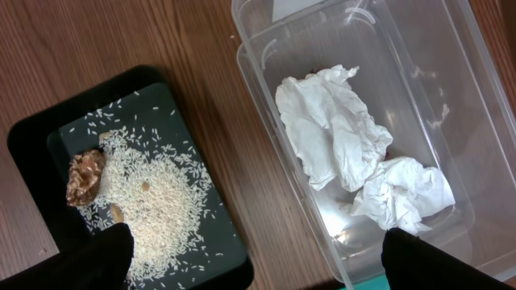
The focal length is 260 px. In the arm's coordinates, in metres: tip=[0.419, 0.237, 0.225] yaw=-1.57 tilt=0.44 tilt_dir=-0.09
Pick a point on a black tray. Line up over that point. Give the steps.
Black tray: pixel (43, 145)
Spot straight below the gripper: (249, 169)
Error right in the image ≈ -0.246 m
Error up in the image ≈ 0.026 m
Image right, in the arm's axes = (cos(yaw), sin(yaw)) = (cos(-1.57), sin(-1.57)) = (0.001, -1.000)
Image up, in the arm's axes = (-sin(yaw), cos(yaw)) = (1.000, 0.001)
Move = error right × image right + error up × image up = -0.246 × (0.001, -1.000) + 0.026 × (1.000, 0.001) = (0.026, 0.246) m
New position = tip + move = (0.419, 0.237) + (0.026, 0.246) = (0.445, 0.483) m
Length of the move = √(0.026² + 0.246²) = 0.247 m
Lined up already (within 0.02 m)? 0.247 ≥ 0.02, so no
